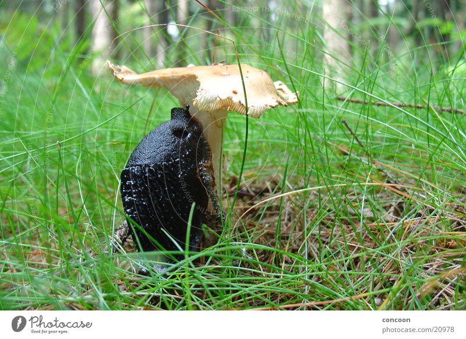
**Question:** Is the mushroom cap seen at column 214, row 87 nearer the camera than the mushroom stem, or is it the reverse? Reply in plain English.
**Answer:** I'd say the mushroom cap.

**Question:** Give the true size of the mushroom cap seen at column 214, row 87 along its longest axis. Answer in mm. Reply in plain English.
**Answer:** I'd put the mushroom cap seen at column 214, row 87 at 91 mm.

